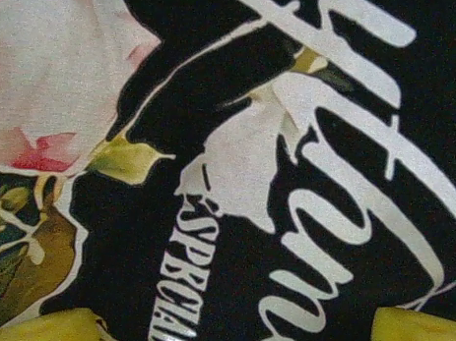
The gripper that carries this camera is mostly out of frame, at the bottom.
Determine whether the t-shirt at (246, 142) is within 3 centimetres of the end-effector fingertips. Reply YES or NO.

NO

